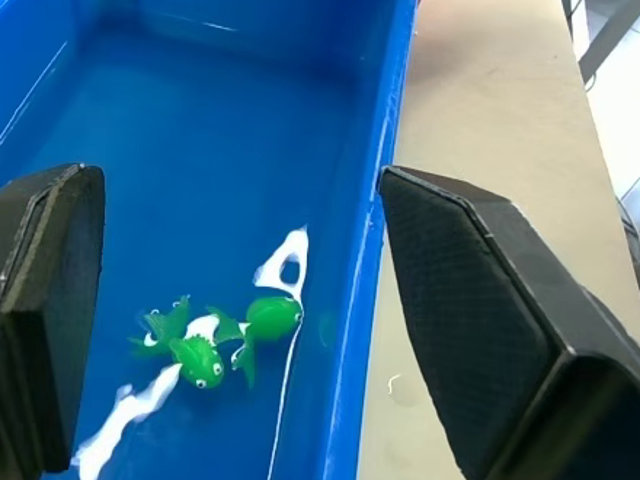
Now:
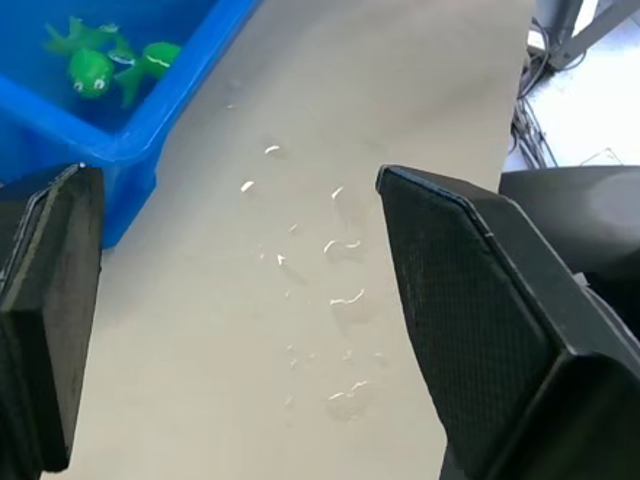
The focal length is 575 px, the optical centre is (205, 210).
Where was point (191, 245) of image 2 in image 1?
out of view
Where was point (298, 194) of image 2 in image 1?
[417, 378]
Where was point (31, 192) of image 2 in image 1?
on the gripper
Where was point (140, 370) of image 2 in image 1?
out of view
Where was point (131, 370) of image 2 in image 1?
out of view
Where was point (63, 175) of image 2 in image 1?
on the gripper
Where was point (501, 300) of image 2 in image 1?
on the gripper
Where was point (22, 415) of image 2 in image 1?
on the gripper
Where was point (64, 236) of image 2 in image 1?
on the gripper
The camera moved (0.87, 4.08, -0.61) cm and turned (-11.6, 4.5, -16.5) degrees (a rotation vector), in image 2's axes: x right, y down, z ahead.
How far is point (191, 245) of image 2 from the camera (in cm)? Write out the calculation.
Match in image 1: out of view, so can't triangulate
Estimated depth ≈ 19.8 cm
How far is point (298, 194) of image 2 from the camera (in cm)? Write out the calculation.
Match in image 1: (417, 378)
Lens distortion: small
Corrected for the turn = (417, 378) rotated by (11.6, -4.5, 16.5) degrees = (323, 299)
Parallax in y = 299 - 194 = 105 px
Pixels from centre = 299 - 210 = 89 px
Depth = (focal length × move down - pixels from centre × move ahead) / parallax = (575 × 4.08 - 89 × (-0.61)) / 105 = (2346 - (-54.29)) / 105 = 2400.29 / 105 = 22.9 cm
